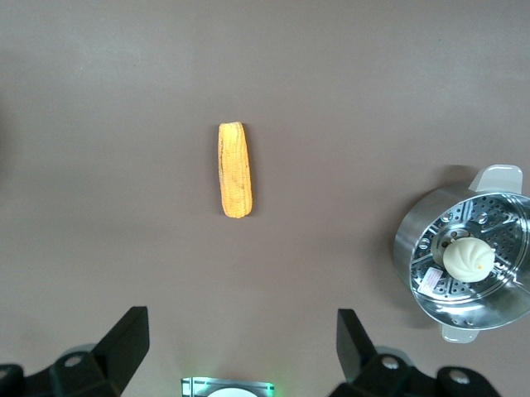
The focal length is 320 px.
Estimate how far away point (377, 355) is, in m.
0.112
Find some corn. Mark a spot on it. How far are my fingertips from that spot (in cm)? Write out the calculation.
Where the fingertips would meet: pixel (245, 316), depth ≈ 16.4 cm
Corn: pixel (234, 169), depth ≈ 49.4 cm
Forward = object depth - fingertip depth = 49.4 - 16.4 = 33.0 cm
Right of the fingertips ≈ -3.9 cm
Down from the fingertips ≈ -10.6 cm
Straight-line distance = √(forward² + right² + down²) = √(33.0² + (-3.9)² + (-10.6)²) = 34.9 cm
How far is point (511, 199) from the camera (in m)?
0.499
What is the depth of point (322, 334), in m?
0.630
